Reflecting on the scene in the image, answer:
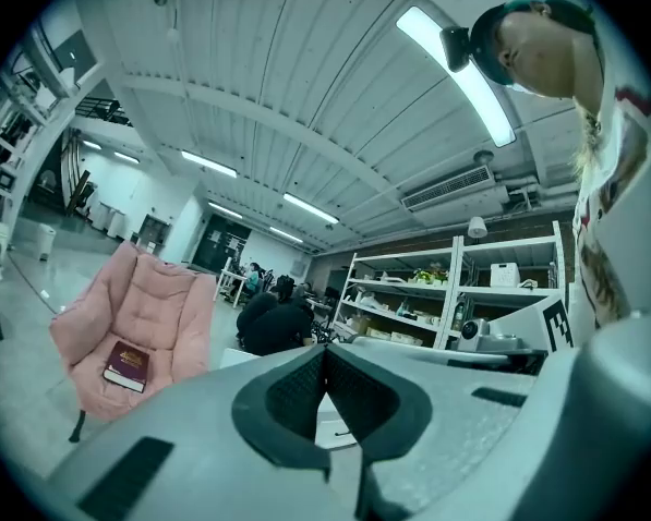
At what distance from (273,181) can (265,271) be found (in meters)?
2.265

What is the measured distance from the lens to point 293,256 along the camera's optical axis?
18.654 feet

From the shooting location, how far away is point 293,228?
216.20 inches

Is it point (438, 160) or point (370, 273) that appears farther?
point (370, 273)

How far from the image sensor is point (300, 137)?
184.4 centimetres

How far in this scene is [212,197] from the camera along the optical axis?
4620mm

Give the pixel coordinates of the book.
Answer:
[125, 364]

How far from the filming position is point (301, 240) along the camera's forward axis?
5.516 meters

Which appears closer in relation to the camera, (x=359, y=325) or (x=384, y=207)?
(x=359, y=325)

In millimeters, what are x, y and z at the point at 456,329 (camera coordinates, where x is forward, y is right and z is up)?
(1237, 1224, -638)

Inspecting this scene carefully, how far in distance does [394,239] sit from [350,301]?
1.659m

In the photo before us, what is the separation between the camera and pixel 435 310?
2006 millimetres

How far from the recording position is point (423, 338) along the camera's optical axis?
6.469ft

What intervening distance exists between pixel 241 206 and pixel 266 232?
1233mm

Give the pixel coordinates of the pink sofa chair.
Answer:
(152, 309)

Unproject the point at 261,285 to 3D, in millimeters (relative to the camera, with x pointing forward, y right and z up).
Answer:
(3946, -1617, -616)

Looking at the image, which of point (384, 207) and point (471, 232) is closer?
point (471, 232)

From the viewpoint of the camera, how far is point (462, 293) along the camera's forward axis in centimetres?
142.3

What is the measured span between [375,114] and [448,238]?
6.684 feet
